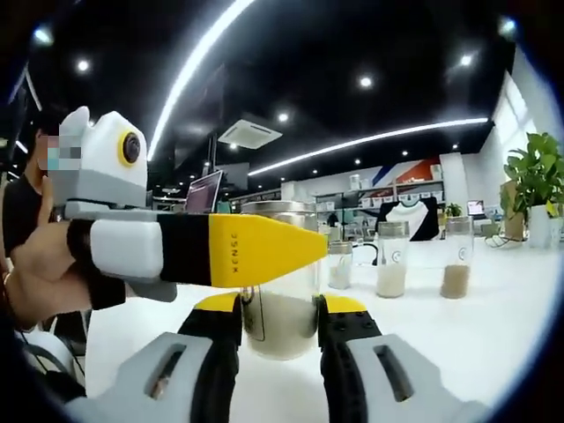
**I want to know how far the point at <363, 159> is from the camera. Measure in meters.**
5.06

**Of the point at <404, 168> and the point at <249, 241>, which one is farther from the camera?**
point at <404, 168>

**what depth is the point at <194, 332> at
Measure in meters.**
0.06

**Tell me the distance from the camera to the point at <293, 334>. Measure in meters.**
0.09

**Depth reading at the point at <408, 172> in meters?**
4.08

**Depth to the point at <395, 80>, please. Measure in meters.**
1.87

